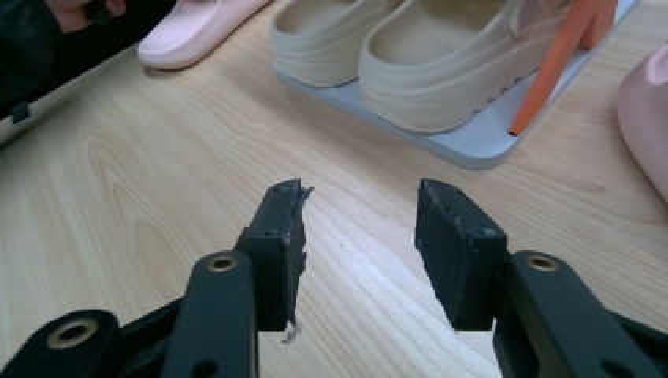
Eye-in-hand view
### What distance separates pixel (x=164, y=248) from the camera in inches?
About 9.7 inches.

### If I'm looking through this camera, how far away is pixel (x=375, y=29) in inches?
That's 9.5 inches.

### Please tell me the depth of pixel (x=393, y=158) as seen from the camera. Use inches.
Estimated at 9.9 inches.

